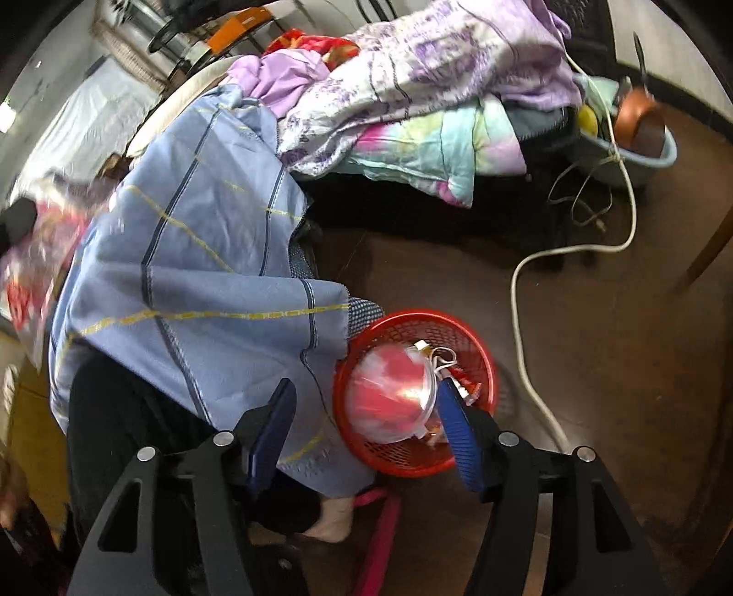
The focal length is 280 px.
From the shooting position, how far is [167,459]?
0.062m

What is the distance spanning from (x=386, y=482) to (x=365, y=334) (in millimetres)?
306

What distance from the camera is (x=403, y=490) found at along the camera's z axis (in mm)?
446

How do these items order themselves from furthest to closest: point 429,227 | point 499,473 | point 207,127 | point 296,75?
point 429,227, point 296,75, point 207,127, point 499,473

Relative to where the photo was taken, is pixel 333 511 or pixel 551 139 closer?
pixel 551 139

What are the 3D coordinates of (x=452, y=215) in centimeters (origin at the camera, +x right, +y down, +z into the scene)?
(19.3, -22.1, 59.8)

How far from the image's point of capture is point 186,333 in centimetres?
18.2

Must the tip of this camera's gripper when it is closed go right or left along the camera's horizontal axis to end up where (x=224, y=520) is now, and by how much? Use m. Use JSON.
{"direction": "left", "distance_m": 0.033}

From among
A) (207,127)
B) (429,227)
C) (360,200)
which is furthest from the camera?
(360,200)

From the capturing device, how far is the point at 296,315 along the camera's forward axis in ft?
0.897

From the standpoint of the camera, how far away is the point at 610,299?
1.263 ft

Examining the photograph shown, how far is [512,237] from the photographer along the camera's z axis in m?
0.516

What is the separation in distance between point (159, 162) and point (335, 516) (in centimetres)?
57.5

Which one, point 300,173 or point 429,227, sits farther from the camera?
point 429,227

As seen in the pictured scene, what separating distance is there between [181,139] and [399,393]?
18.66 inches

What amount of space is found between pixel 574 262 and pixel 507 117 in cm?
34.3

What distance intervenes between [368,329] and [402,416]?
129 mm

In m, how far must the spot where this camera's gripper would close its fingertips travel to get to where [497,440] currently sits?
0.067

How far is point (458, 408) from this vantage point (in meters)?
0.098

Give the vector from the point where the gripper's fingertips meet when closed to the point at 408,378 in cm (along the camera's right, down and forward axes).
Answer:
(5.5, 5.5, 25.2)

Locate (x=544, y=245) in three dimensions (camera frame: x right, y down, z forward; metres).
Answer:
(0.354, -0.134, 0.479)

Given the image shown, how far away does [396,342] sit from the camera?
412 millimetres

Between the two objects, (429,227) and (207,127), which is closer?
(207,127)

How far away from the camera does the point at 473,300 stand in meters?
0.513

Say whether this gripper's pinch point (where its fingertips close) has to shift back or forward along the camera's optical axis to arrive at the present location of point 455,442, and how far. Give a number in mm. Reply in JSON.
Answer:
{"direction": "back", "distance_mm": 35}

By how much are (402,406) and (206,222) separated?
34.7 cm

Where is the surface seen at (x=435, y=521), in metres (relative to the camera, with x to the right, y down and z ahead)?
(0.121, 0.378, 0.398)
